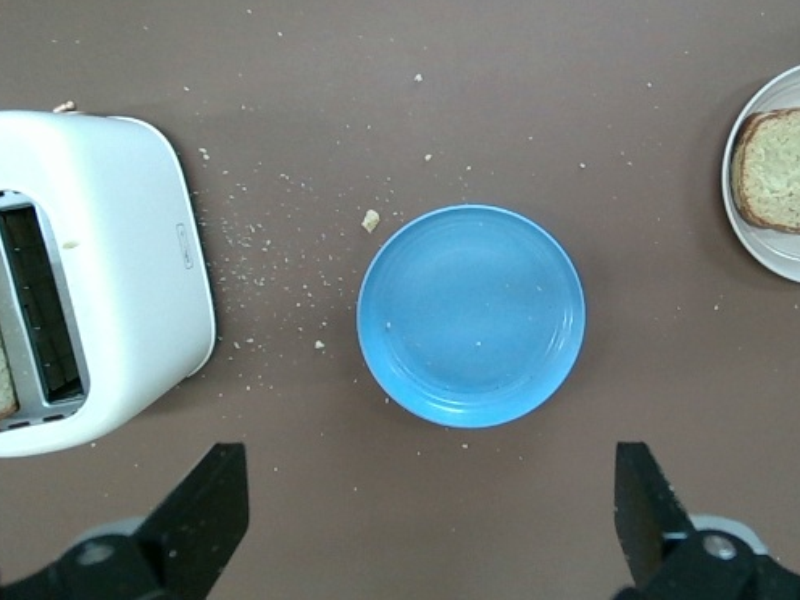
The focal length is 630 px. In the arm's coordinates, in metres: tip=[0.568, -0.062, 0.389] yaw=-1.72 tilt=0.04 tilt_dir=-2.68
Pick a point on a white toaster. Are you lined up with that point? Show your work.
White toaster: at (75, 205)
Spot straight below the gripper: (451, 237)
Error right in the image ~ -0.231 m
Error up in the image ~ 0.049 m
Image right, in the arm's axes = (cos(yaw), sin(yaw)) = (cos(-1.72), sin(-1.72)) = (-0.149, -0.989)
Image up, in the arm's axes = (-sin(yaw), cos(yaw)) = (0.989, -0.149)
Move = error right * image right + error up * image up = -0.231 * (-0.149, -0.989) + 0.049 * (0.989, -0.149) = (0.083, 0.221) m
Target = tip + move = (0.568, -0.062) + (0.083, 0.221) = (0.651, 0.159) m
Distance to move = sqrt(0.083**2 + 0.221**2) = 0.236 m
Lined up (within 0.02 m)? 0.236 >= 0.02, so no
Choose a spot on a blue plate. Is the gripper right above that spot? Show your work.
Blue plate: at (470, 308)
Spot straight below the gripper: (451, 237)
Error right in the image ~ 0.015 m
Error up in the image ~ -0.065 m
Image right, in the arm's axes = (cos(yaw), sin(yaw)) = (cos(-1.72), sin(-1.72)) = (-0.149, -0.989)
Image up, in the arm's axes = (-sin(yaw), cos(yaw)) = (0.989, -0.149)
Move = error right * image right + error up * image up = 0.015 * (-0.149, -0.989) + (-0.065) * (0.989, -0.149) = (-0.067, -0.005) m
Target = tip + move = (0.568, -0.062) + (-0.067, -0.005) = (0.501, -0.067) m
Distance to move = sqrt((-0.067)**2 + (-0.005)**2) = 0.067 m
Lined up (within 0.02 m)? 0.067 >= 0.02, so no
